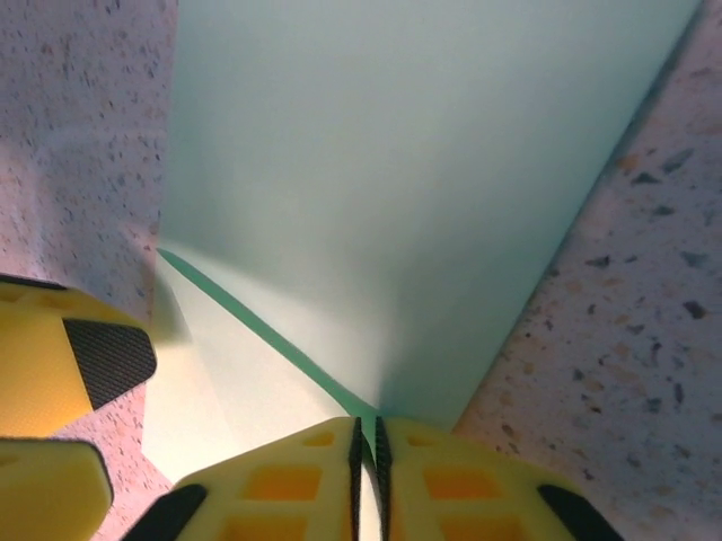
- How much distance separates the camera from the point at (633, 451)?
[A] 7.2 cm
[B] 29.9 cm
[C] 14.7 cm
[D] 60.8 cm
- [A]
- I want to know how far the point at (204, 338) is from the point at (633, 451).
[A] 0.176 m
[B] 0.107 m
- [B]
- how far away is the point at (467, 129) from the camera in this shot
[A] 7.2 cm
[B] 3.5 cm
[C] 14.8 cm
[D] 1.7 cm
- [A]
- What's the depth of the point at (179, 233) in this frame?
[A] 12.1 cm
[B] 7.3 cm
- [A]
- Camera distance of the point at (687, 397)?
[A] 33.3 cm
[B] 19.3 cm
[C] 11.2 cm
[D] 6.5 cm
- [D]
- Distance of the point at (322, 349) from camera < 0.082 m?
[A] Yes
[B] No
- [B]
